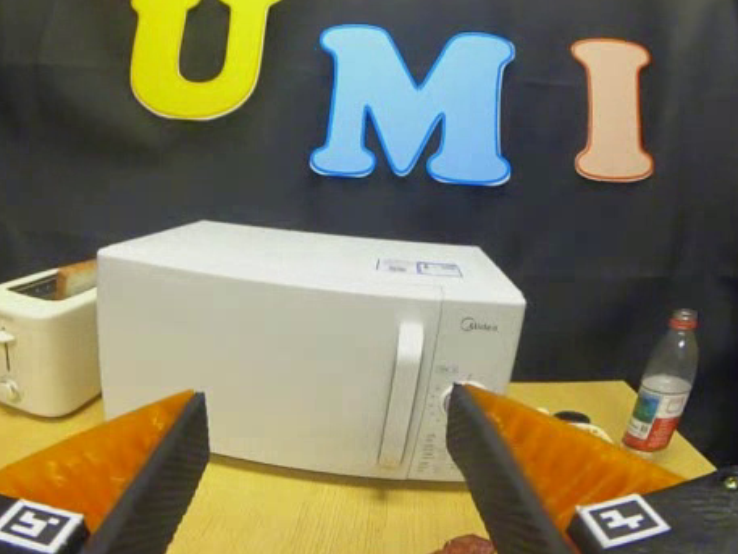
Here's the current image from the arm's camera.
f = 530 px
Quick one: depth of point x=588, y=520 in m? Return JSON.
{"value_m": 0.08}
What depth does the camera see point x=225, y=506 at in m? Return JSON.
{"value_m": 0.46}
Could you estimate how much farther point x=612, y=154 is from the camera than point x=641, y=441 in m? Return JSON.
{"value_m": 0.34}
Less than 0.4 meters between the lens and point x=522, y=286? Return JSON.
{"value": false}
